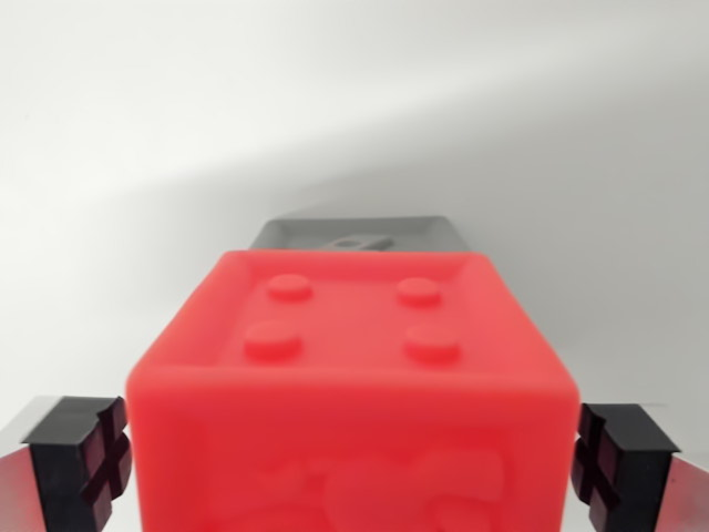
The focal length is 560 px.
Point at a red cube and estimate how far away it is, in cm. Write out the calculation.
Location: (326, 390)
Endpoints: (129, 391), (576, 391)
Span in pixels = 576 - 129 = 447 px
Actual span ≈ 5.4 cm
Depth = focal length * actual span / span in pixels = 560 * 5.4 / 447 = 6.8 cm
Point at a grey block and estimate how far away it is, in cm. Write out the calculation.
Location: (417, 233)
Endpoints: (259, 233), (458, 233)
Span in pixels = 458 - 259 = 199 px
Actual span ≈ 5.5 cm
Depth = focal length * actual span / span in pixels = 560 * 5.5 / 199 = 15.5 cm
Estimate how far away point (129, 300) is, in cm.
17.1
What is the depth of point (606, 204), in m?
0.162
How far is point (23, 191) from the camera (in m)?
0.161
